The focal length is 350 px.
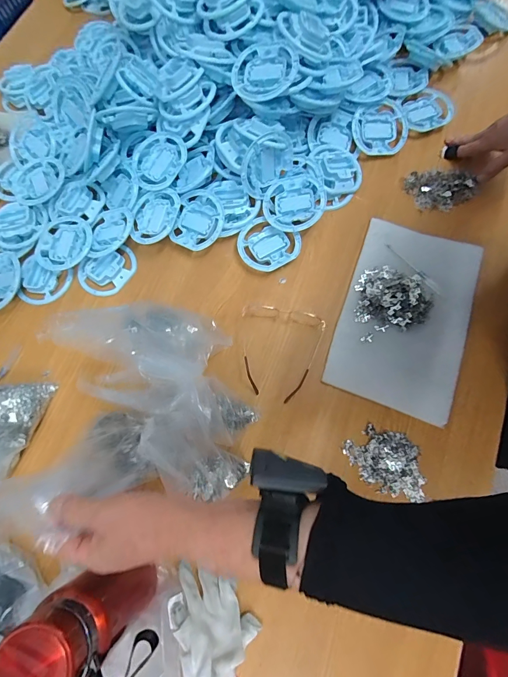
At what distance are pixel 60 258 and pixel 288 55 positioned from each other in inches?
20.12

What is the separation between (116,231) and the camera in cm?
60.8

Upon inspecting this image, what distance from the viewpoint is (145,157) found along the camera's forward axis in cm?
63.1

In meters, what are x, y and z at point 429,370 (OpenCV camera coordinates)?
(0.273, 0.049, 0.551)

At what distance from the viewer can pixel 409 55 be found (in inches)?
27.73

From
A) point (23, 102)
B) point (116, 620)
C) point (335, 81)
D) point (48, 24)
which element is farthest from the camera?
point (48, 24)

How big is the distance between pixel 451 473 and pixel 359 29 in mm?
762

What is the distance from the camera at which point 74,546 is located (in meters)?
0.302

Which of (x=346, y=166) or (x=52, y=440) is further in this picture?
(x=346, y=166)

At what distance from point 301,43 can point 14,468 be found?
2.574ft

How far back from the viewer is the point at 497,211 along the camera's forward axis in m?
0.630

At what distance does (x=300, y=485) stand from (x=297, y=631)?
0.974ft

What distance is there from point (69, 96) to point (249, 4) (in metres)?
0.372

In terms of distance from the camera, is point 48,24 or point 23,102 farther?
point 48,24

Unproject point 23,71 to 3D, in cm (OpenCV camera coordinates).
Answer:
(-49.9, -57.8, 72.6)

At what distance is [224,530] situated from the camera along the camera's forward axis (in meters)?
0.284

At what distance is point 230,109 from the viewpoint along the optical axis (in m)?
0.615

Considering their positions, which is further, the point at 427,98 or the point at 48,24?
the point at 48,24

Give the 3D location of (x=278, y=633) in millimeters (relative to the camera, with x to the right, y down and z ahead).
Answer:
(31, 385, 457)

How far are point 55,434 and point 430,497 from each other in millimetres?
576

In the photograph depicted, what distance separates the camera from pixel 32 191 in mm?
637

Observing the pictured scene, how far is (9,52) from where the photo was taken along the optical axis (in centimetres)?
84.1

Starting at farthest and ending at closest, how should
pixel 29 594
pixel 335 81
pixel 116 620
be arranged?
pixel 335 81, pixel 29 594, pixel 116 620
